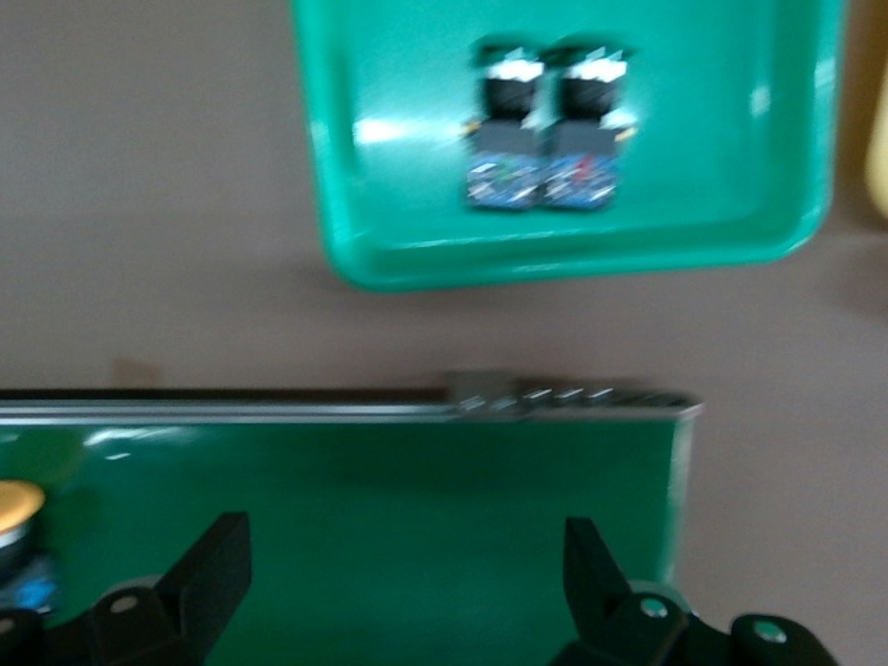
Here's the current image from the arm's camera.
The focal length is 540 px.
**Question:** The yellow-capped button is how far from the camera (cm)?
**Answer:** 25.3

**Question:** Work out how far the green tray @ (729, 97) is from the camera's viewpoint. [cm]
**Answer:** 27.5

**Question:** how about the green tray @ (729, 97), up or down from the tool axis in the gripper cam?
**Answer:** up

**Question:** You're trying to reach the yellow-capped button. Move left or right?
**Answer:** left

